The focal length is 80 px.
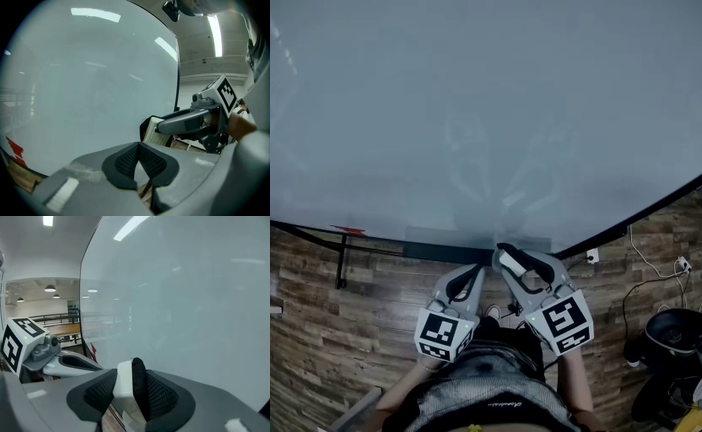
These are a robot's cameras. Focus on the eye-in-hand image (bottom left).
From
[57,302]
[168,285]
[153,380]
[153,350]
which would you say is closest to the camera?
[153,380]

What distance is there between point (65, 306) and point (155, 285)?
545.4 cm

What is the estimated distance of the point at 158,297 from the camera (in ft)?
0.393

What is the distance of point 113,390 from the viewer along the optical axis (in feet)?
0.284

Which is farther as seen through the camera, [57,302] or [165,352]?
[57,302]

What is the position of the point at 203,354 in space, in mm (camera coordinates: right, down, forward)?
(78, 33, 78)

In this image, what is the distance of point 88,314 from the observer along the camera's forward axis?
462 millimetres

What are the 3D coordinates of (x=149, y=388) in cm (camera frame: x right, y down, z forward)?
(1.8, 7.6, 8.4)

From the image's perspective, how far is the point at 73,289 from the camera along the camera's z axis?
3696 millimetres

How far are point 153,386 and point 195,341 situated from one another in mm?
70

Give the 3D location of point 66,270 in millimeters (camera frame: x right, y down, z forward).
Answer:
(-1805, -1461, 1696)

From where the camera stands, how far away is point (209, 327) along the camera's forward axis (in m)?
0.073

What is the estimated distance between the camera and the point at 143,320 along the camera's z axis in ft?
0.491

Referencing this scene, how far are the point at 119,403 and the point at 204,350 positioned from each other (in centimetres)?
11.9

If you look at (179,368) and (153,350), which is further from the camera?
(153,350)

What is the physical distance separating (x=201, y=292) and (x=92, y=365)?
0.201 meters

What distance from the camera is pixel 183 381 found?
0.066 meters

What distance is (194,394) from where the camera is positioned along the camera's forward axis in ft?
0.154

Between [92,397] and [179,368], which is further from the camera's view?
[179,368]

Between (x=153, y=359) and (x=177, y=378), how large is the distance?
0.067 meters

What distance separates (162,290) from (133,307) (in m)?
0.069

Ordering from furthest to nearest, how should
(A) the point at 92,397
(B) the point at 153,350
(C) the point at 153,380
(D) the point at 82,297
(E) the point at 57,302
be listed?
(E) the point at 57,302 → (D) the point at 82,297 → (B) the point at 153,350 → (C) the point at 153,380 → (A) the point at 92,397

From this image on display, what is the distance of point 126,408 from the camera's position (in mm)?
80
